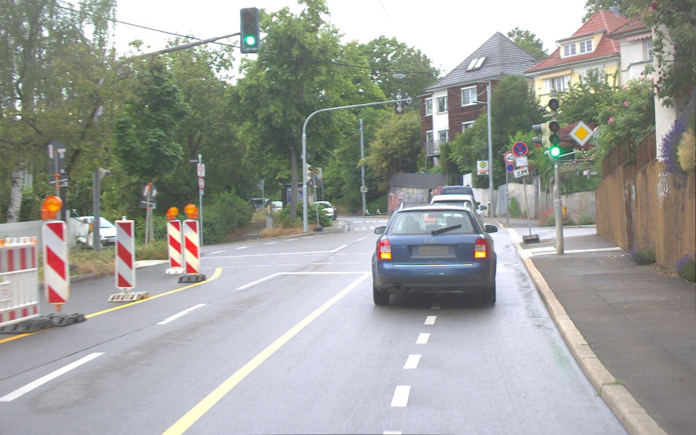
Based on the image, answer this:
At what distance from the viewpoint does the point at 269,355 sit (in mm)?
12121

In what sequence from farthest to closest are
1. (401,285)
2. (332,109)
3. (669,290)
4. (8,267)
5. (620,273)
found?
(332,109)
(620,273)
(669,290)
(401,285)
(8,267)

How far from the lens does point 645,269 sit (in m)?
22.4

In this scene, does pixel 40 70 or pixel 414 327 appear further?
pixel 40 70

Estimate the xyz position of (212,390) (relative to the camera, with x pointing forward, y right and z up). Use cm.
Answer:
(1002, -107, -143)

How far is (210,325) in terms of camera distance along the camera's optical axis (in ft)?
50.2

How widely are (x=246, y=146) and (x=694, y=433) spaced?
53944 millimetres

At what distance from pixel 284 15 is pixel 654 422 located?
5263 centimetres

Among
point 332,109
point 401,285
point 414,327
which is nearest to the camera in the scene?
point 414,327

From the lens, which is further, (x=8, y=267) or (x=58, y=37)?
(x=58, y=37)

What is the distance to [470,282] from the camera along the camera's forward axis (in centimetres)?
1625

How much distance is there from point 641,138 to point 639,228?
201cm

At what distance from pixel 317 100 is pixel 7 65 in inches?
1039

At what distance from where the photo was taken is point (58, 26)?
3567cm

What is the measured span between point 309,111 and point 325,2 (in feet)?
18.1

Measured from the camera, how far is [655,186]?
957 inches

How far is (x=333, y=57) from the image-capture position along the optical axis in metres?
58.9

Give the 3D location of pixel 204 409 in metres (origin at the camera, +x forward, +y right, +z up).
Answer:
(9.11, -1.03, -1.44)

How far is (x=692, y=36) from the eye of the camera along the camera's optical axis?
20.3 meters

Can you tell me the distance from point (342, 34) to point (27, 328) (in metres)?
55.0

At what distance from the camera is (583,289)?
18.9 m

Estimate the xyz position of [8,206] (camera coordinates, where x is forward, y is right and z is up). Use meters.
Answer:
(37.51, -10.17, 0.19)

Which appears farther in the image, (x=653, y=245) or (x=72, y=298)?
(x=653, y=245)
